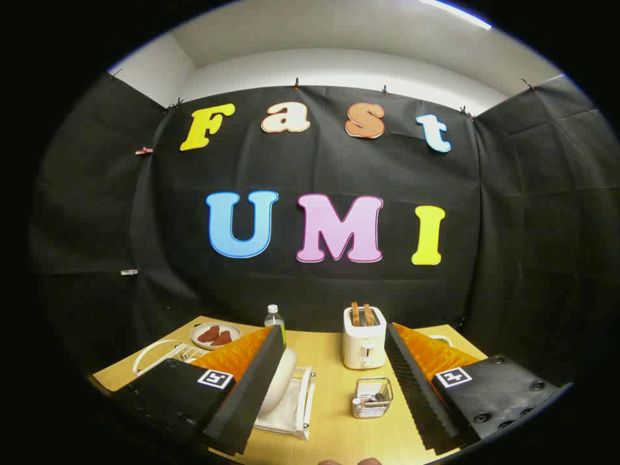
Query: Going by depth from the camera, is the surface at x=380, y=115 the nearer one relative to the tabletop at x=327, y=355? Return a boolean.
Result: false
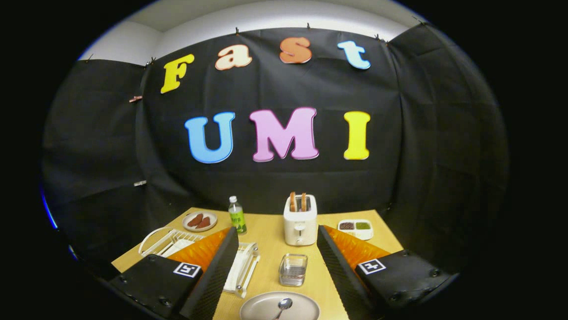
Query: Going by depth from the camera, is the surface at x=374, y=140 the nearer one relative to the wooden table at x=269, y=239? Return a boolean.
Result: false
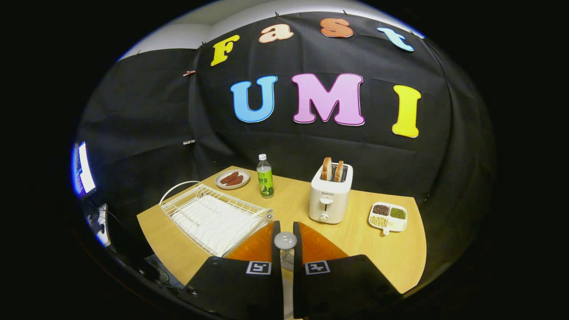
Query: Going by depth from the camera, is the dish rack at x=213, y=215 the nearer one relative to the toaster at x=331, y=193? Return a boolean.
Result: false
